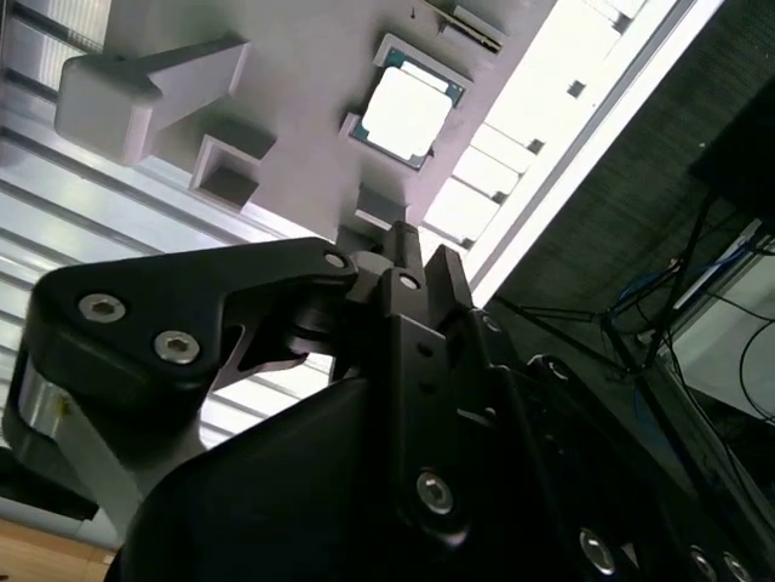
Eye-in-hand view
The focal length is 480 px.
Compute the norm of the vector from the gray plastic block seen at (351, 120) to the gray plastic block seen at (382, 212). Approx. 57 mm
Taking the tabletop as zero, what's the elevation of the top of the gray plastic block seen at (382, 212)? Approx. 45 mm
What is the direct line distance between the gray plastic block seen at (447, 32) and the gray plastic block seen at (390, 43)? Approx. 32 mm
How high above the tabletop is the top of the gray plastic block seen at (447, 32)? Approx. 30 mm
